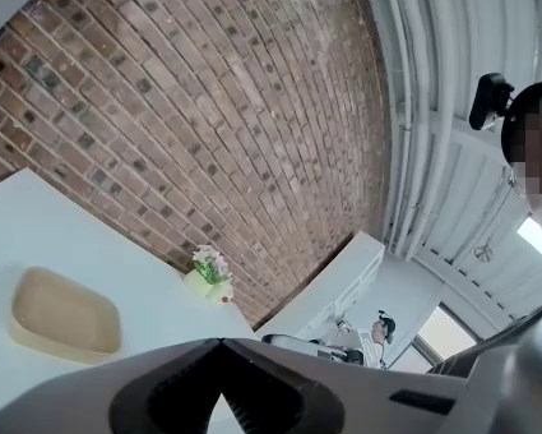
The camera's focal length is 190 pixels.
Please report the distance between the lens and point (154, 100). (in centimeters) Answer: 46.0 centimetres
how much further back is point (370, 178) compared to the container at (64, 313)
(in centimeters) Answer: 139.9 centimetres
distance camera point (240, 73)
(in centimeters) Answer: 59.2 centimetres
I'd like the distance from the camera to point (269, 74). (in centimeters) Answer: 66.1 centimetres
